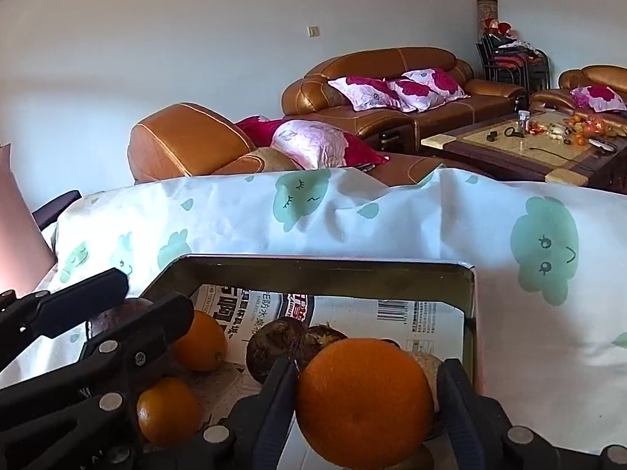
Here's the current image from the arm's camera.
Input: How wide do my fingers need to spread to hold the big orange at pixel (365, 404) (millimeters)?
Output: Best guess: 41 millimeters.
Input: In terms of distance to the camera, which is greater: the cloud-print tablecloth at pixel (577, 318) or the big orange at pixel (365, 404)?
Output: the cloud-print tablecloth
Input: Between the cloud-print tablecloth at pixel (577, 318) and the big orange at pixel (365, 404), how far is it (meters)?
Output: Straight line: 0.157 meters.
